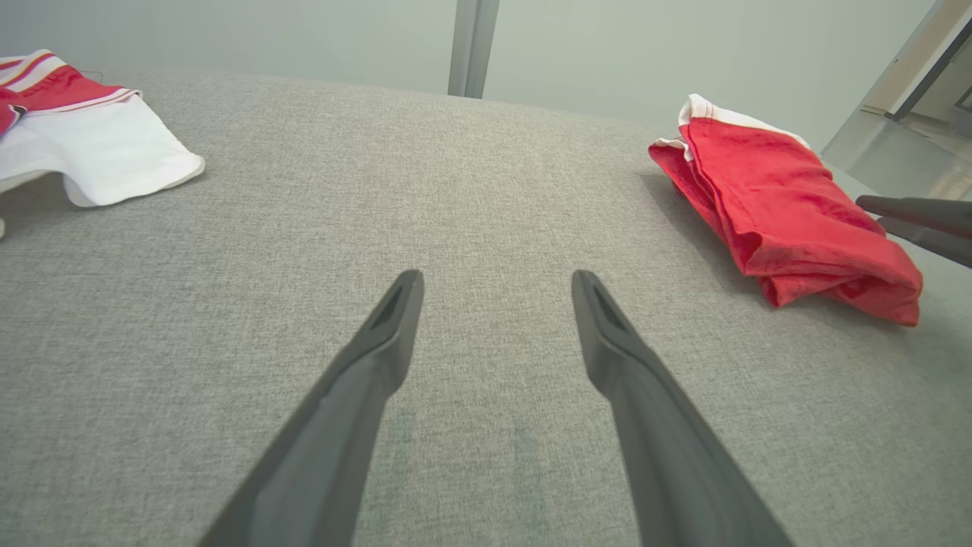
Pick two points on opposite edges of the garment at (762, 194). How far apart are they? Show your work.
True size ≈ 18.5 cm
Opposite edges: (683, 108), (871, 314)
Size in the image = √((871 − 683)² + (314 − 108)²) = 279 px
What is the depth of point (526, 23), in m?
0.66
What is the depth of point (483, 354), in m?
0.17
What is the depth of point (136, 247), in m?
0.17
